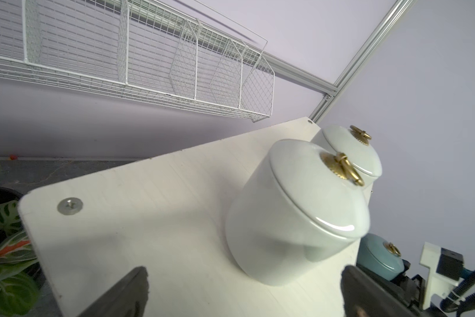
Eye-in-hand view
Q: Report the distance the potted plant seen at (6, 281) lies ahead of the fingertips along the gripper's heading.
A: The potted plant seen at (6, 281) is 4.6 cm ahead.
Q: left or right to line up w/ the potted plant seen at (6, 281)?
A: Easy: left.
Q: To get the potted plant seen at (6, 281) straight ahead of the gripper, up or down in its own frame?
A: In the gripper's frame, the vertical direction toward the potted plant seen at (6, 281) is down.
